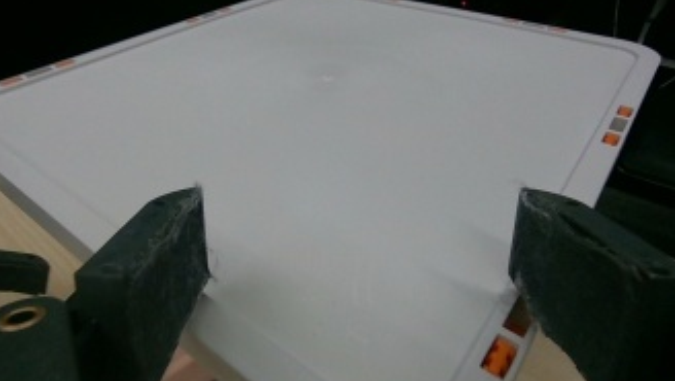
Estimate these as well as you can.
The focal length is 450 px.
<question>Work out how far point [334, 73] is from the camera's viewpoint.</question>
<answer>Depth: 222mm.</answer>
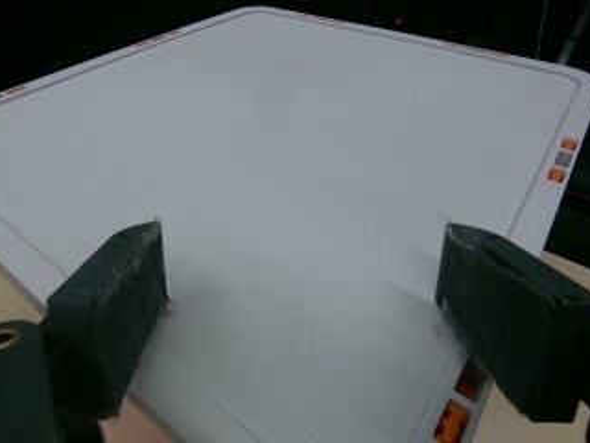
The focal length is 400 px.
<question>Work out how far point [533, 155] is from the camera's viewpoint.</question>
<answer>Depth: 175mm.</answer>
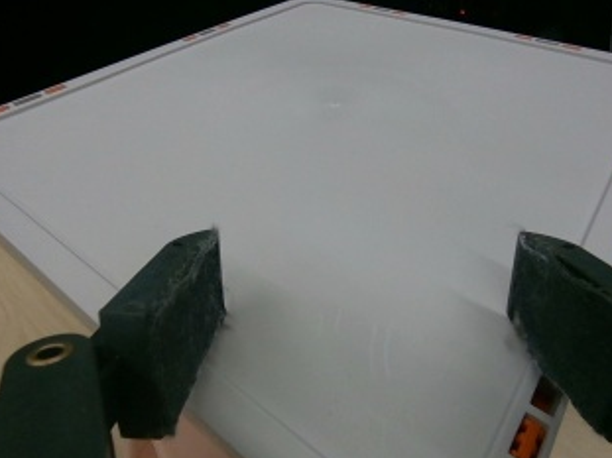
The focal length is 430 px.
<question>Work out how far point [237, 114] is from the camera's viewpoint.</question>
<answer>Depth: 197mm.</answer>
